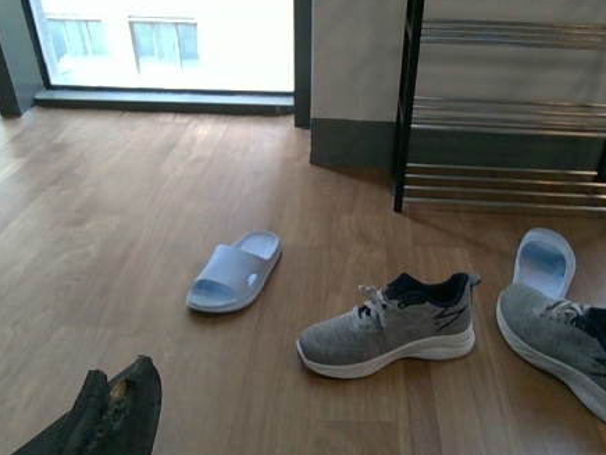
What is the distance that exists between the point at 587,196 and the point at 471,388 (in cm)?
71.1

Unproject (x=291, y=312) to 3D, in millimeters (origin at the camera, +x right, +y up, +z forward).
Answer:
(-18, -136, 885)

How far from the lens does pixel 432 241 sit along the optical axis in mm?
1056

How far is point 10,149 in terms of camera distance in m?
1.542

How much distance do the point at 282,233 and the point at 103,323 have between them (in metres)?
0.396

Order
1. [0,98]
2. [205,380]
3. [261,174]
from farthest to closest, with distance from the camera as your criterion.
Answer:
[0,98]
[261,174]
[205,380]

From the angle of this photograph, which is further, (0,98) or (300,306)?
(0,98)

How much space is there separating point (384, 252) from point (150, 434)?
3.111 ft

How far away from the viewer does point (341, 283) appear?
0.948 metres

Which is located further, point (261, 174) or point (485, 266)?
point (261, 174)

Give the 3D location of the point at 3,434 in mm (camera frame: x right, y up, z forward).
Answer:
(-374, -260, 695)

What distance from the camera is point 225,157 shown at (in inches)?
57.45

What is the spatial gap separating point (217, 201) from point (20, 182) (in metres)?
0.499

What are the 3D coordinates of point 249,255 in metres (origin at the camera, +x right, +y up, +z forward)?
(-0.096, -0.051, 1.012)

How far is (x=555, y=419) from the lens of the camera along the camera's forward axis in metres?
0.692

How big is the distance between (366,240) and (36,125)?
1.170 meters

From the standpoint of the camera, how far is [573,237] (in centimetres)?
108.4

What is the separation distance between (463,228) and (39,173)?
1.023 meters

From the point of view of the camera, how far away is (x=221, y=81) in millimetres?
2059

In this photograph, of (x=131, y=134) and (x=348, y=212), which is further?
(x=131, y=134)

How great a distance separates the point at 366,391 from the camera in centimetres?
74.1

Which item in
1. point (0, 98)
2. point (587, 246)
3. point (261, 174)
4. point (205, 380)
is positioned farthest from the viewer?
point (0, 98)

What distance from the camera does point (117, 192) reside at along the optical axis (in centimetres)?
129.9
